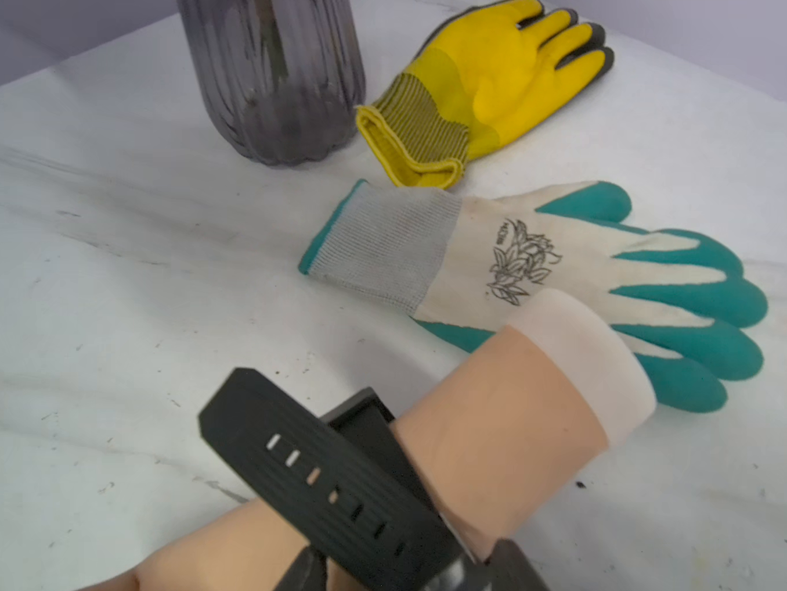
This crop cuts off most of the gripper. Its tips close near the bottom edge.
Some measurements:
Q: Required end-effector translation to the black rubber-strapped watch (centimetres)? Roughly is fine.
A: The displacement from the fingertips to the black rubber-strapped watch in the end-effector frame is 2 cm to the left, 2 cm up and 1 cm forward.
